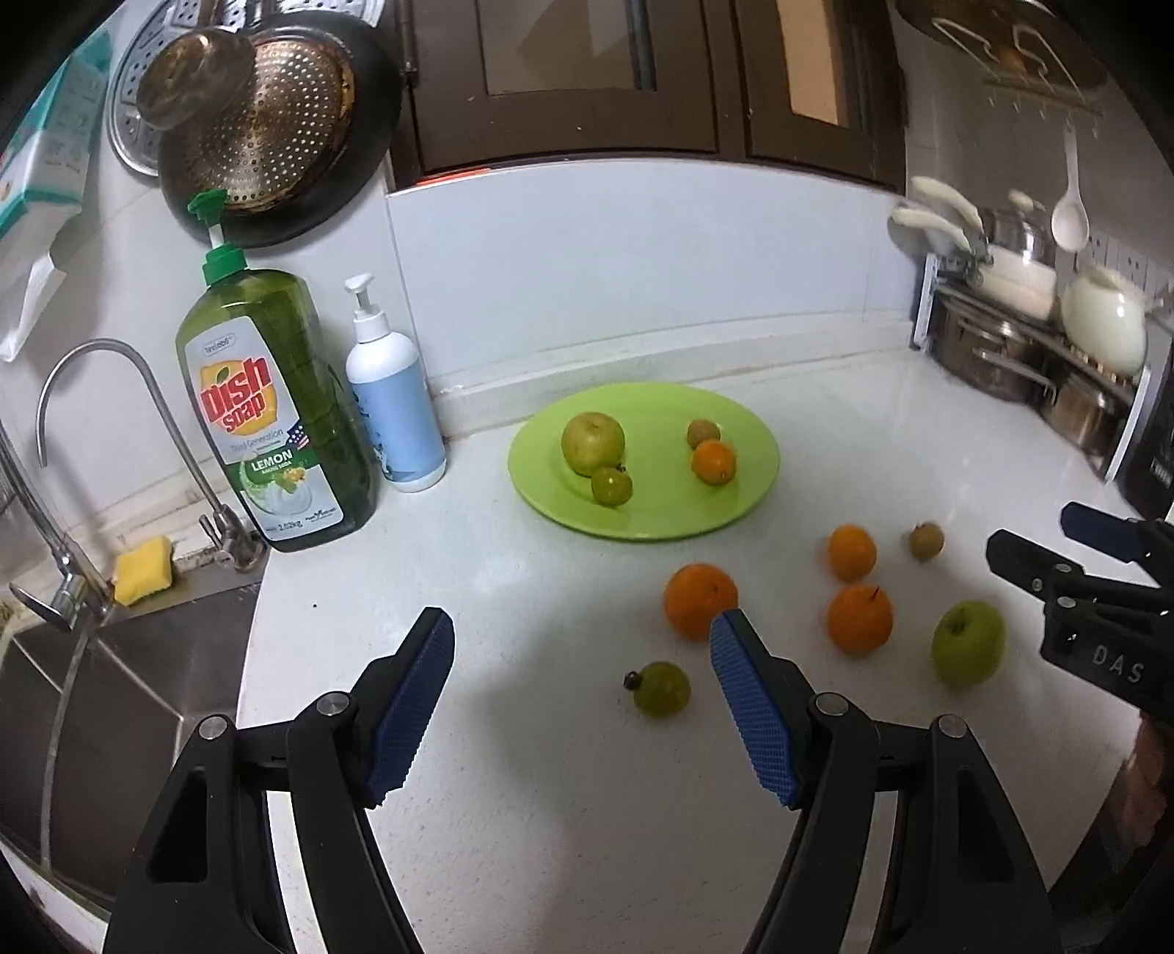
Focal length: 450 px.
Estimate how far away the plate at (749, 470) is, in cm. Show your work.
True span ≈ 21.9 cm
Edge pixels: (506, 461), (780, 461)
Span in the image = 780 − 506 = 274 px
Distance = focal length × true span / span in the image = 450 × 21.9 / 274 = 36.0 cm
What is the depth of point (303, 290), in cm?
26.1
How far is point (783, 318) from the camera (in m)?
0.492
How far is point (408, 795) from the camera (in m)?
0.179
